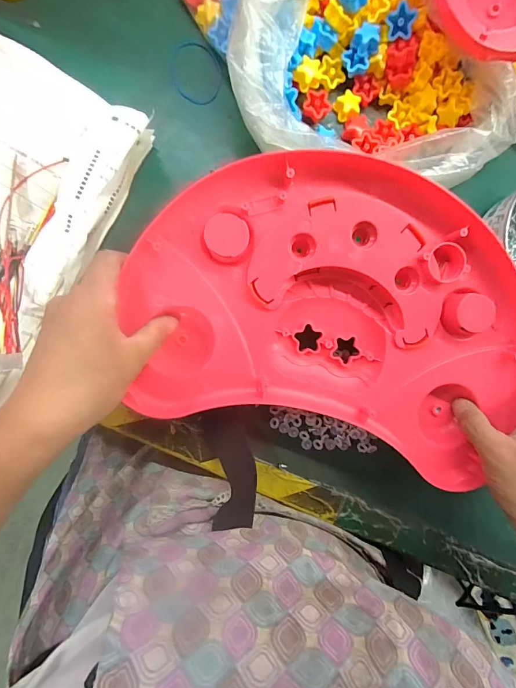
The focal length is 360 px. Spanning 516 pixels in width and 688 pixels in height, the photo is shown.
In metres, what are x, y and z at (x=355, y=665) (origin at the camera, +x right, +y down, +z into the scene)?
(0.046, 0.151, 0.166)

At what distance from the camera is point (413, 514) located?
0.335 meters

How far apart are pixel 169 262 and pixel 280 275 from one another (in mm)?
87

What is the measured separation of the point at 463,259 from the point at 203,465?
0.279 m

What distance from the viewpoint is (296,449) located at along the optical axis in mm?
331

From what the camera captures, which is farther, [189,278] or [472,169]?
[472,169]

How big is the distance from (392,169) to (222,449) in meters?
0.267

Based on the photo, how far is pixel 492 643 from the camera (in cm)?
56.8

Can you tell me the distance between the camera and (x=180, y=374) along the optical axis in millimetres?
287

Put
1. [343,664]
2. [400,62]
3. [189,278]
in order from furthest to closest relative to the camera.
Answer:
[400,62] → [189,278] → [343,664]

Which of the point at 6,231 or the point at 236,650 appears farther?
the point at 6,231

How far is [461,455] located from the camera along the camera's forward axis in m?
0.315

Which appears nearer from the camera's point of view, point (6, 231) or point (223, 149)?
point (6, 231)

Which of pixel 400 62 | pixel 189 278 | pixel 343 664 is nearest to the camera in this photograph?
pixel 343 664

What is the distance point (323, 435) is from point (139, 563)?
183mm

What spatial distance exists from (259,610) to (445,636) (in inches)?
4.23

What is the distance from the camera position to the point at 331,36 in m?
0.320

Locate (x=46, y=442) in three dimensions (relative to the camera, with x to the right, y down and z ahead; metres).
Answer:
(-0.124, 0.058, 0.216)

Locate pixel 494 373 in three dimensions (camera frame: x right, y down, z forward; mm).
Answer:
(209, 26, 312)

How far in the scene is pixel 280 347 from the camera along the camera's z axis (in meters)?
0.304

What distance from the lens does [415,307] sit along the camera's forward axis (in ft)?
0.972

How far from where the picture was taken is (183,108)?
34.0 cm

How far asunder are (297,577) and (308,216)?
0.247 meters
